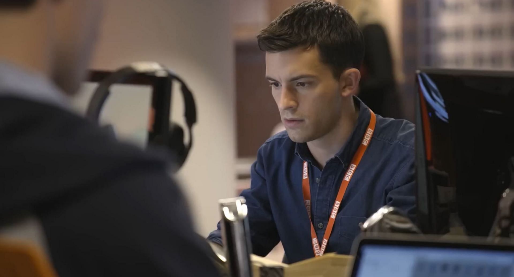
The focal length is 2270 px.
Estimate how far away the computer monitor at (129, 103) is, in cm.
390.2
